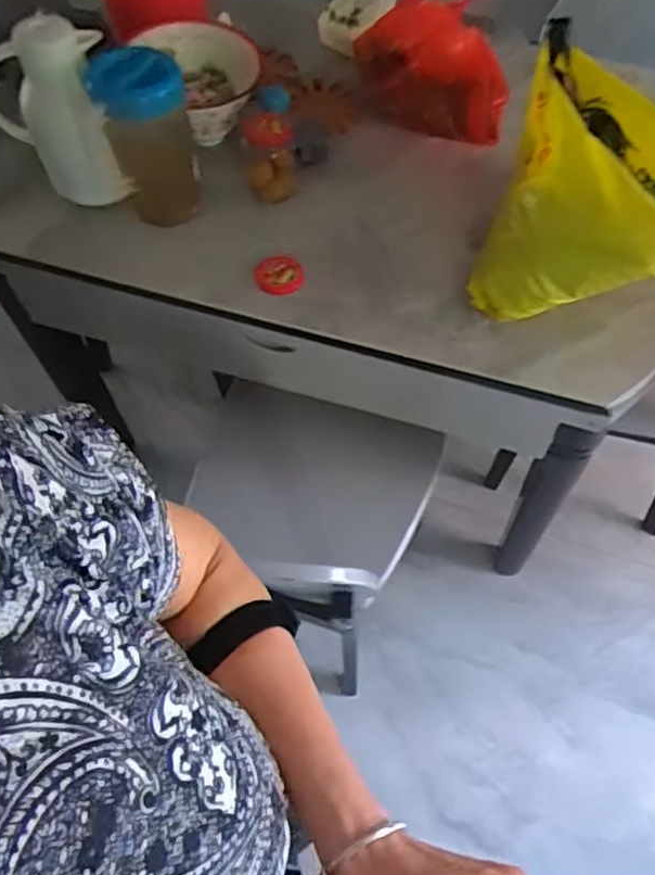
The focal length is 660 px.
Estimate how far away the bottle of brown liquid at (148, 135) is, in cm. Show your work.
Endpoints: (118, 46), (191, 219)
Real size ~ 27.7 cm
Apparent size = sqrt((191 - 118)**2 + (219 - 46)**2) = 188 px
Depth = focal length * real size / apparent size = 660 * 27.7 / 188 = 97.2 cm
